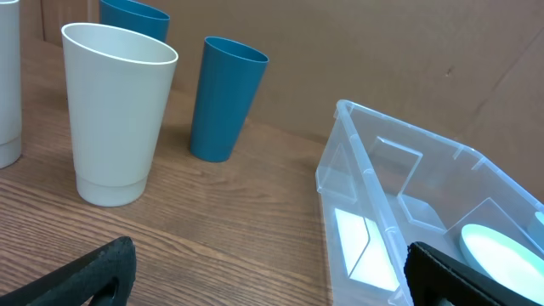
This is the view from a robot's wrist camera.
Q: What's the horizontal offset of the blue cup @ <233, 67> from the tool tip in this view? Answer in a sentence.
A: The horizontal offset in the image from the tool tip to the blue cup @ <233, 67> is 4.9cm left.
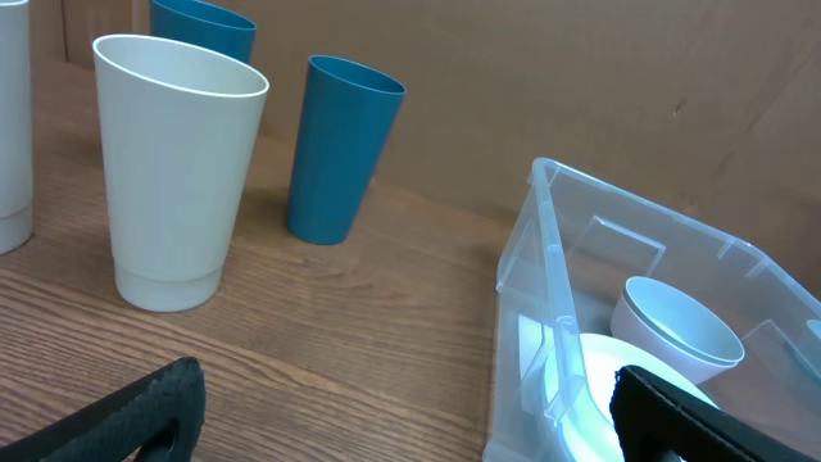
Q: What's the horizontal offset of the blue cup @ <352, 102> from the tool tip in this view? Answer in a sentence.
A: The horizontal offset in the image from the tool tip to the blue cup @ <352, 102> is 4.9cm left.
